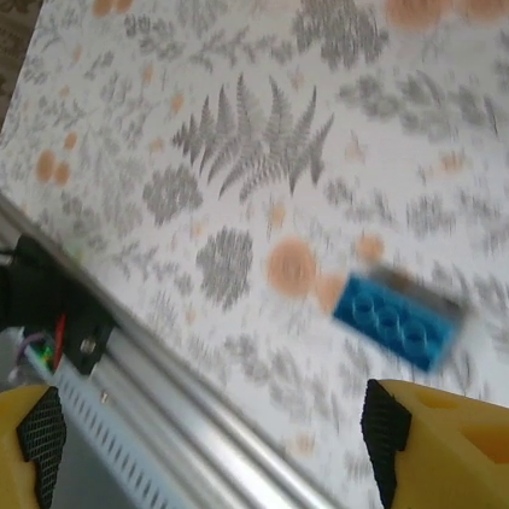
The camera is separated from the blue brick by 25.4cm.
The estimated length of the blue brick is 6.4cm.
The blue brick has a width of 3.0cm.
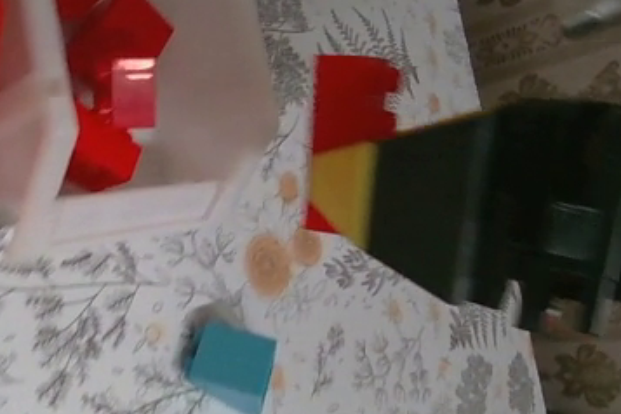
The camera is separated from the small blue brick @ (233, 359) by 34.8cm.
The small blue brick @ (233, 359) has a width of 4.1cm.
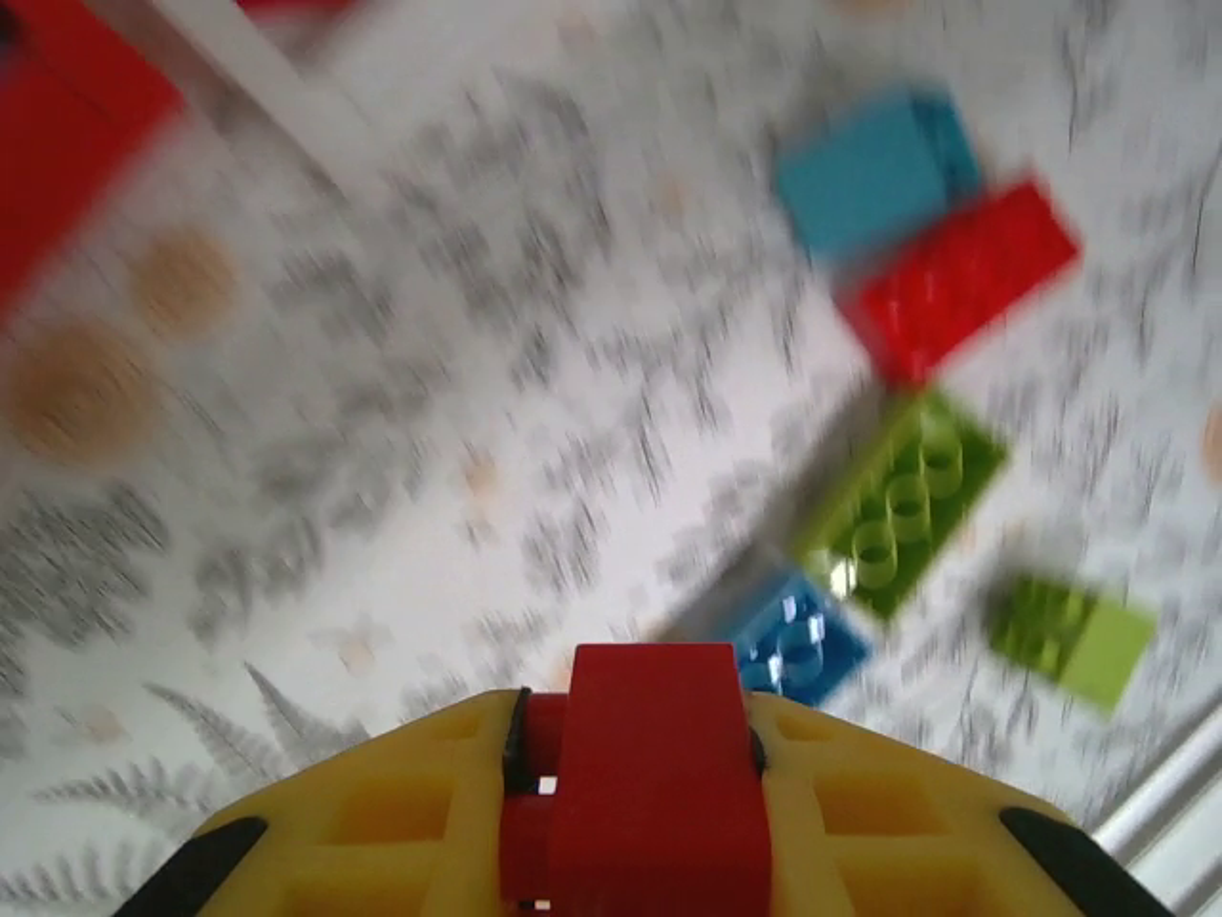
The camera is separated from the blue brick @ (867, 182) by 19.6cm.
